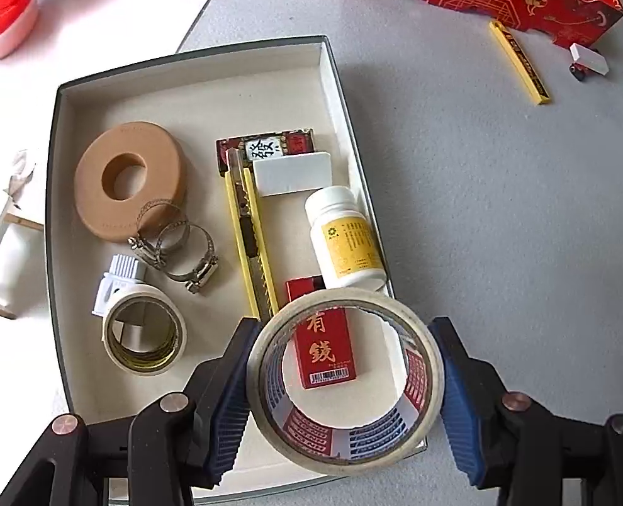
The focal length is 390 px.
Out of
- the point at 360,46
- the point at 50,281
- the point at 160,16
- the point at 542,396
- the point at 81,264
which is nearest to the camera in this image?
the point at 50,281

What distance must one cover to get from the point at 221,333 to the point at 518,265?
221mm

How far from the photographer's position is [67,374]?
192mm

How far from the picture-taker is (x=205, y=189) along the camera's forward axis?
24.9cm

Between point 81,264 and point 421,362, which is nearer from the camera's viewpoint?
point 421,362

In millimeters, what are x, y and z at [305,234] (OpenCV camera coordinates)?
(-4, -12, 252)

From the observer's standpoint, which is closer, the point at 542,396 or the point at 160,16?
the point at 542,396

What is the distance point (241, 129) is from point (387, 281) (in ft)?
0.476

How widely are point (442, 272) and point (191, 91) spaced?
0.744 feet

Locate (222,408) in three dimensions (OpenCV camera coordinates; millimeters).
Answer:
(-20, 35, 81)

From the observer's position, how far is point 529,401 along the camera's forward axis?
73 mm

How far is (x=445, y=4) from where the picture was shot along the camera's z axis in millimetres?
306

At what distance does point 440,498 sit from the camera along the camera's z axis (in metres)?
0.228

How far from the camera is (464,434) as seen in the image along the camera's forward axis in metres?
0.075

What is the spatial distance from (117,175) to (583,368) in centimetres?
39.2

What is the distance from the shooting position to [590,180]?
0.289m

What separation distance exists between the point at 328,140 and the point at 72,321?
215 millimetres

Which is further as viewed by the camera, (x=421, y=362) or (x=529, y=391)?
(x=529, y=391)

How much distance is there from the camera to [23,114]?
0.797 metres

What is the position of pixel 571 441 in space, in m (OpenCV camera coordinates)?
(0.055, 0.042, 0.063)

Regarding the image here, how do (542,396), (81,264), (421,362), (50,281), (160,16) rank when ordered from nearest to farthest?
(421,362) < (50,281) < (81,264) < (542,396) < (160,16)

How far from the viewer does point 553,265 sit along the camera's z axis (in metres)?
0.269

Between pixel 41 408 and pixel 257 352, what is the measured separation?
0.911 meters
